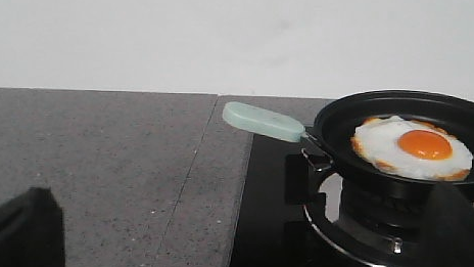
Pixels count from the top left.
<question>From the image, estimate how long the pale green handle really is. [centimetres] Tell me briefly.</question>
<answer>Lengthwise, the pale green handle comes in at around 6.4 centimeters.</answer>
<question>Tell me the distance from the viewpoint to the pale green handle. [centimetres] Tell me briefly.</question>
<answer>Seen from the camera, the pale green handle lies at a depth of 37.2 centimeters.</answer>
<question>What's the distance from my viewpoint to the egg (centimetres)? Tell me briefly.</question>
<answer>The depth of the egg is 40.9 centimeters.</answer>
